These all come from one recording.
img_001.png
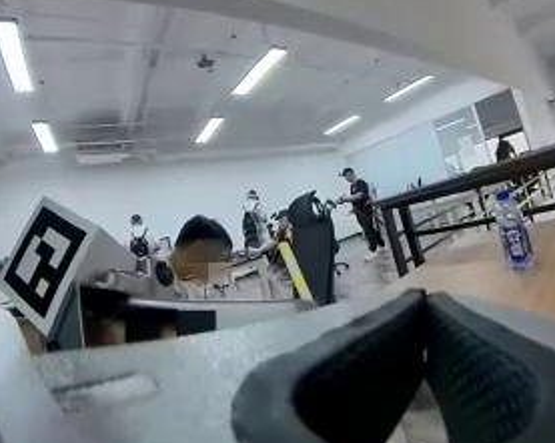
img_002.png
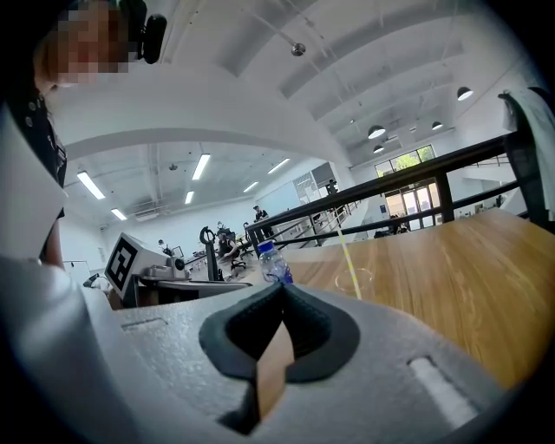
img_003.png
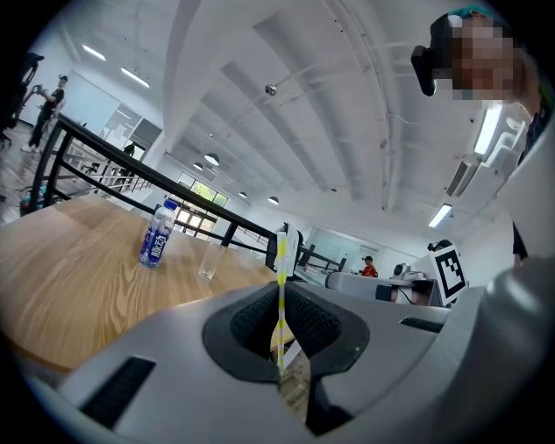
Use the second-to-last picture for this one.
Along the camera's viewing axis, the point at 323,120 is 379 cm out.
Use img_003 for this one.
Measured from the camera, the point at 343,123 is 232 cm away.
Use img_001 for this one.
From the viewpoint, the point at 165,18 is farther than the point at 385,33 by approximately 125 cm.
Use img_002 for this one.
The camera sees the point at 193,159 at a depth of 359 cm.
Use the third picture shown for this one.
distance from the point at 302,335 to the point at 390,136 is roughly 310 cm
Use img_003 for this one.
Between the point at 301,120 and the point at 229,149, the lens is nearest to the point at 301,120.
